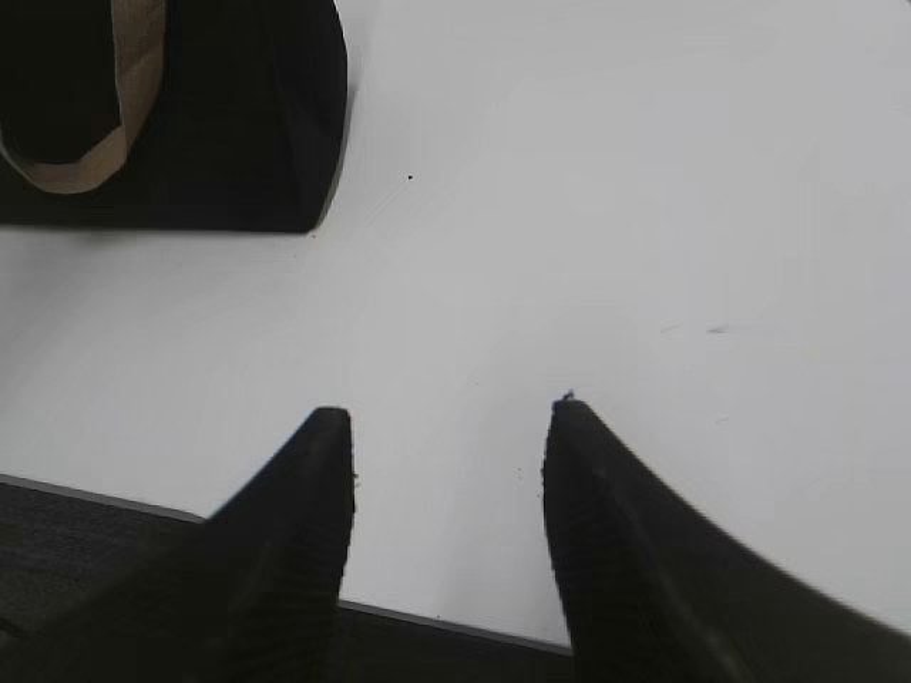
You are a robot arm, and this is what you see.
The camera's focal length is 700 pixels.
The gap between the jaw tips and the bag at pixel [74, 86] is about 36.1 cm.
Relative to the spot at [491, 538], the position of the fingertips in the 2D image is higher.
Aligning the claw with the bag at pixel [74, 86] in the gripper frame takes 19.7 cm to the left and 2.9 cm up.
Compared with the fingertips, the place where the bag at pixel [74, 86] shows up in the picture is higher.
